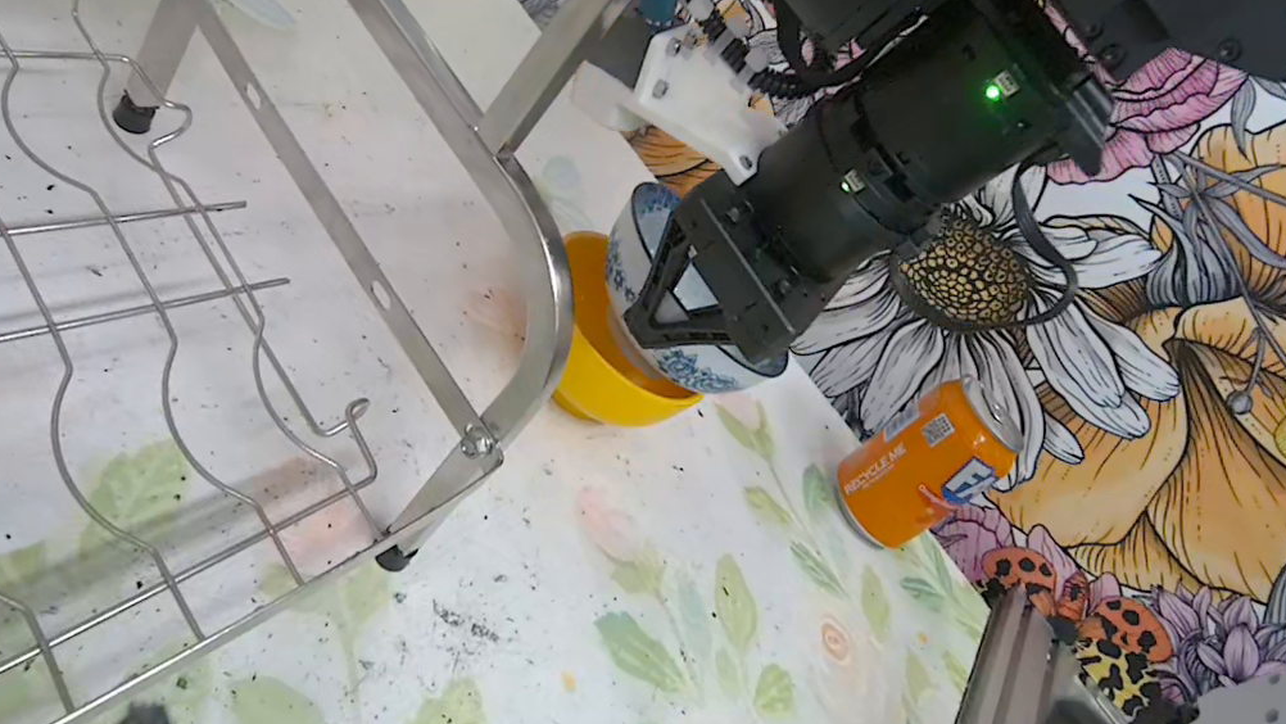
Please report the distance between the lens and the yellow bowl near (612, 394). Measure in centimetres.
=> Estimated at 44.8 cm.
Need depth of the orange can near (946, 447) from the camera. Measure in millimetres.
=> Maybe 550 mm.
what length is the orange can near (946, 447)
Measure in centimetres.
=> About 11.7 cm.
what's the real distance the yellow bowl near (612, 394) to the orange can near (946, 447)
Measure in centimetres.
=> 24.0 cm
